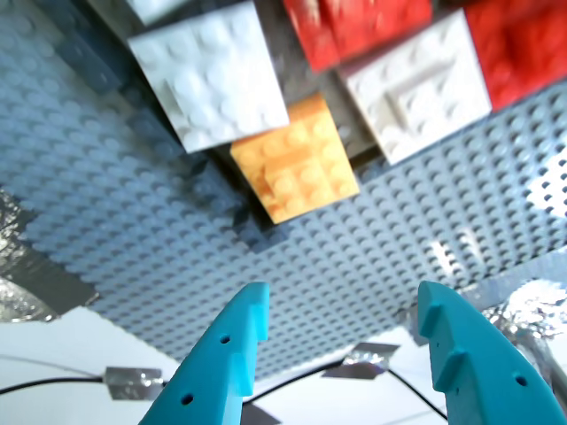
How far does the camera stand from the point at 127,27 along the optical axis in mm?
92

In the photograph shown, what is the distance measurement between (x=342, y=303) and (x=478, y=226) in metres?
0.073

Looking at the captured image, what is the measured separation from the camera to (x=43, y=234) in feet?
0.453

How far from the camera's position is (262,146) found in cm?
9.6

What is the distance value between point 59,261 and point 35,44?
0.089m

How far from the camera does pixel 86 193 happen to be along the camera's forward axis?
0.125 meters

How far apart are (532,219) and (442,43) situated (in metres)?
0.104

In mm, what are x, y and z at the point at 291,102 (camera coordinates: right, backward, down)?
(6, -104, -41)

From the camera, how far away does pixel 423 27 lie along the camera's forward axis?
0.266 ft

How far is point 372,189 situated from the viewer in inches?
5.11

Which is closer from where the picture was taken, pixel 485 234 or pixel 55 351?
pixel 485 234

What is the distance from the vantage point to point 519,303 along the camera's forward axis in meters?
0.182

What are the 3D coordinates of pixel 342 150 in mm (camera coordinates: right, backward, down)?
(20, -96, -24)

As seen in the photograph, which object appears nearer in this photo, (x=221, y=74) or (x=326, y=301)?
(x=221, y=74)

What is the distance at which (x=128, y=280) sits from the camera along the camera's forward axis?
157 mm

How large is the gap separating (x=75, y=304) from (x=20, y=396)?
0.104 metres

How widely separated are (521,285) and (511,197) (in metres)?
0.063

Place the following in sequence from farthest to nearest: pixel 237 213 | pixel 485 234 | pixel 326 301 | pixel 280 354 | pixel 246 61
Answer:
pixel 280 354, pixel 326 301, pixel 485 234, pixel 237 213, pixel 246 61

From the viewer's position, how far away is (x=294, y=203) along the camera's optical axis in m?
0.103

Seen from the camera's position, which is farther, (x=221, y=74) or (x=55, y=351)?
(x=55, y=351)

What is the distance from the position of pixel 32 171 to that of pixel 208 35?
0.086 metres

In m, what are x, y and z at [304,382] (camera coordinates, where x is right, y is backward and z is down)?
(0.022, -0.237, 0.107)

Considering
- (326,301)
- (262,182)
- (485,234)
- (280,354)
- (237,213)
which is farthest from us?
(280,354)
